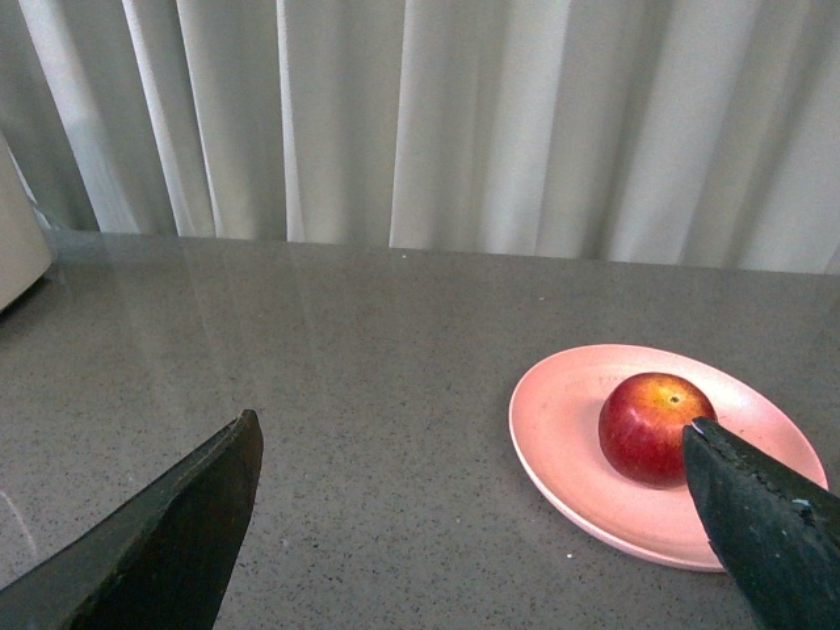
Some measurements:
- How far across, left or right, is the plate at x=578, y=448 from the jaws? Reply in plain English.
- The TCP must translate sideways to align with the plate at x=578, y=448, by 11.8 centimeters right.
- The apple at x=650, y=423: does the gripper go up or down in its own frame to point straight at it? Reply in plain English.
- For pointing at the apple at x=650, y=423, the required vertical shift in the tool frame is down.
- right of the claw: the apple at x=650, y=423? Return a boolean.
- true
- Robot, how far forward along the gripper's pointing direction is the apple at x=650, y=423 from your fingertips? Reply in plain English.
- The gripper's remaining advance to be level with the apple at x=650, y=423 is 19.3 centimeters.
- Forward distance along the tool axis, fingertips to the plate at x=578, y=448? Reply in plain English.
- Projected onto the approach axis, the distance from the fingertips to the plate at x=578, y=448 comes to 23.2 centimeters.
